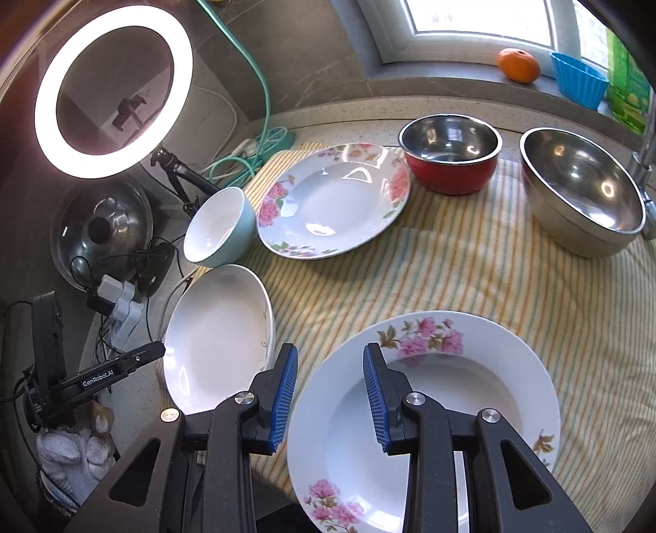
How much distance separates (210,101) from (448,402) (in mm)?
700

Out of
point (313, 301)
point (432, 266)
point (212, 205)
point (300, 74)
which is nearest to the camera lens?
point (432, 266)

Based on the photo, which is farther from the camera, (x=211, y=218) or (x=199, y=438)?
(x=211, y=218)

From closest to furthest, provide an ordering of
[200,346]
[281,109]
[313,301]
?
[313,301] < [200,346] < [281,109]

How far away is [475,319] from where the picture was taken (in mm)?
155

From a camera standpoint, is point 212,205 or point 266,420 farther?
point 212,205

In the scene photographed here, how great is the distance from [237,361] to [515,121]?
1.731 ft

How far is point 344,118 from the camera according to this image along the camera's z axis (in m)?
0.437

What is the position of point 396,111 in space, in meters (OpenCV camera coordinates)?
(0.122, -0.317, 0.372)

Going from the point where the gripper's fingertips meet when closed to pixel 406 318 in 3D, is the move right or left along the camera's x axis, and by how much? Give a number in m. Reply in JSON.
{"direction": "right", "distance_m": 0.054}

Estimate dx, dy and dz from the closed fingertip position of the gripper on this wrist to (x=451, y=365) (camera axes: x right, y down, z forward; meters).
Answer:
(0.085, 0.020, 0.029)

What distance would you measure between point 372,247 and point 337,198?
8.7 cm

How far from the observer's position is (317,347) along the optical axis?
8.84 inches

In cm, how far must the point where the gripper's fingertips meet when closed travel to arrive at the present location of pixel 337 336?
9.3

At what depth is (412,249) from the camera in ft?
0.739

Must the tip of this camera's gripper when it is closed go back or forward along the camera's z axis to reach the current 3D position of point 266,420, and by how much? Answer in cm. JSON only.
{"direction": "back", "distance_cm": 6.0}

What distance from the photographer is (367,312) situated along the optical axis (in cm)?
22.1

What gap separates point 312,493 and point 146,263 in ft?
1.885

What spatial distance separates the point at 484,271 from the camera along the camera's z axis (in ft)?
0.612

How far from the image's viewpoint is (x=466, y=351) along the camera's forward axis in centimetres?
15.3

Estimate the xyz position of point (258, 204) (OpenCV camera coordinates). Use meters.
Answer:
(-0.106, -0.120, 0.354)

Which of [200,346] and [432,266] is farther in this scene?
[200,346]

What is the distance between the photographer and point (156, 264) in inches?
18.41

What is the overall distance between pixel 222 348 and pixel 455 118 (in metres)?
0.381

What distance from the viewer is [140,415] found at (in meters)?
0.319

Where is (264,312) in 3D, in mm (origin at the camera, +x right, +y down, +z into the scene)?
(-69, 29, 259)

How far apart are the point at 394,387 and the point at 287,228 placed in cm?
23.5
